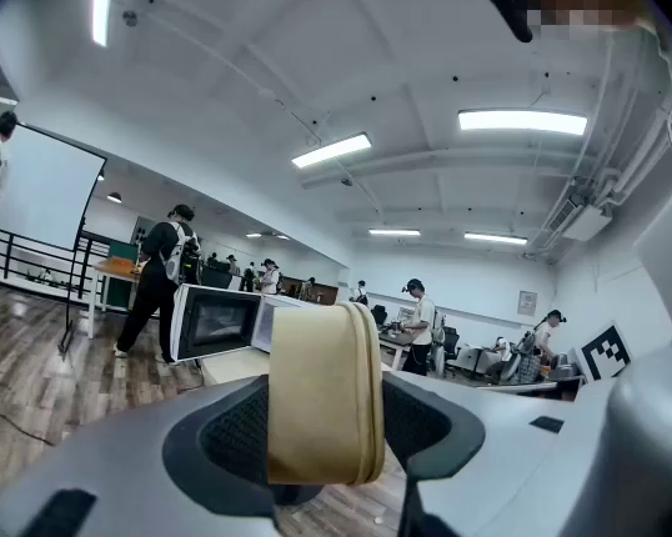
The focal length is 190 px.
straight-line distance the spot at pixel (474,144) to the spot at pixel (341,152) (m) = 1.92
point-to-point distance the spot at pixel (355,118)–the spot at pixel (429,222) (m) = 2.76
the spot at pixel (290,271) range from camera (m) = 5.44
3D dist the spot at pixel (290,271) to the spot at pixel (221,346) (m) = 4.94
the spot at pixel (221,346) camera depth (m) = 0.59
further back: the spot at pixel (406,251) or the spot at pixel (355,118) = spot at pixel (406,251)
